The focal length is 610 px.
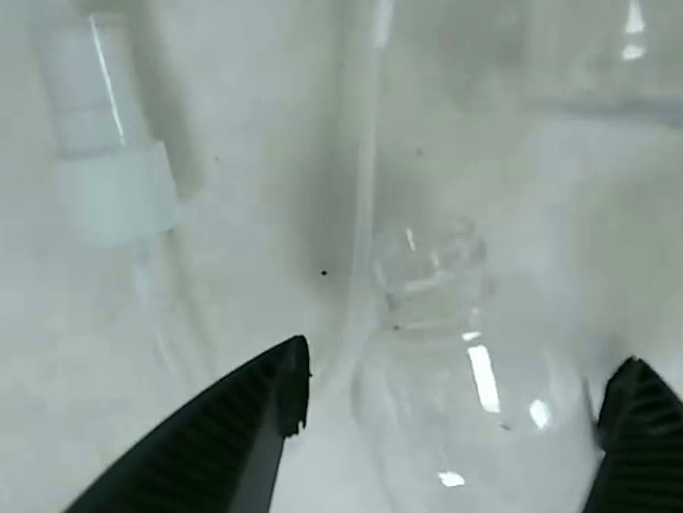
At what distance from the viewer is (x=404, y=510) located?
0.147 metres

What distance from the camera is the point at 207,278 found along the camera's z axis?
0.137 metres

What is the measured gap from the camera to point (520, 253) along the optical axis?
11.8 cm

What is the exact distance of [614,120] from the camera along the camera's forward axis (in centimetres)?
10.5

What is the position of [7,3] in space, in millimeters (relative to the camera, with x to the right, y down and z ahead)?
(-68, -52, 126)

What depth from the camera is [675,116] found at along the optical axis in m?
0.103

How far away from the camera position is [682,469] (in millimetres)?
89

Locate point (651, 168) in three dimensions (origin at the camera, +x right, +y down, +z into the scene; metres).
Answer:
(0.053, -0.015, 0.106)

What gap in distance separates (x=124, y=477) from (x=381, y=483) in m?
0.073

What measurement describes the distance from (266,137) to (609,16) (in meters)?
0.064

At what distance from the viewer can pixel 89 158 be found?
5.20 inches

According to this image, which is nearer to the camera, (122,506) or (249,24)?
(122,506)

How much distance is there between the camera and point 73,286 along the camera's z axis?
0.487ft

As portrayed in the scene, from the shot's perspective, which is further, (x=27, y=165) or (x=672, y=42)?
(x=27, y=165)

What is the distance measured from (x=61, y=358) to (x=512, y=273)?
0.381 ft

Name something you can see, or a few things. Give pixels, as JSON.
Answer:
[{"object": "uncapped clear bottle", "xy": [469, 411]}]

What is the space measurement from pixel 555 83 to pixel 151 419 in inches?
4.90
